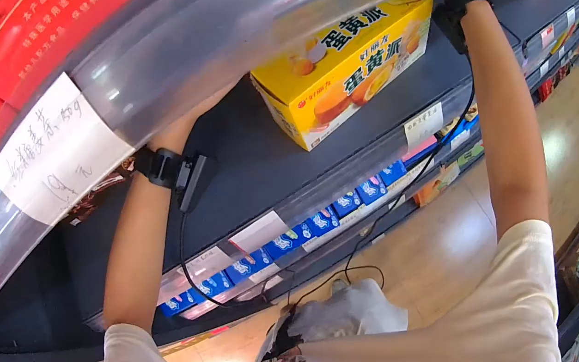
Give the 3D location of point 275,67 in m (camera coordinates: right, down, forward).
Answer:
(-0.014, -0.112, 0.265)

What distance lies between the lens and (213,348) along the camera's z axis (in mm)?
1378

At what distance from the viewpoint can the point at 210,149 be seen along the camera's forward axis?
33.2 centimetres

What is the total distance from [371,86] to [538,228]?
247 mm

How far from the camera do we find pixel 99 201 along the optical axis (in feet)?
1.313

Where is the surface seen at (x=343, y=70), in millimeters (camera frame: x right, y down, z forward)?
(53, -108, 261)

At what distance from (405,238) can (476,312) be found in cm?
118.4

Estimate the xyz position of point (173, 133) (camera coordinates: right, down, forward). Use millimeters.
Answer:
(-114, -47, 260)

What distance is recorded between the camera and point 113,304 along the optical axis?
0.811 ft

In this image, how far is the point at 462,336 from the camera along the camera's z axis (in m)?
0.180

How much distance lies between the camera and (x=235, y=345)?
139.2 cm

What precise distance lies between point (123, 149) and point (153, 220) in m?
0.183

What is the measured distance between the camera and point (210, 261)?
342 mm

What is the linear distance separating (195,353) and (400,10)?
5.820ft

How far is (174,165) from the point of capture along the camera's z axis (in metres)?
0.272

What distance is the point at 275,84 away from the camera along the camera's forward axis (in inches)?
10.27
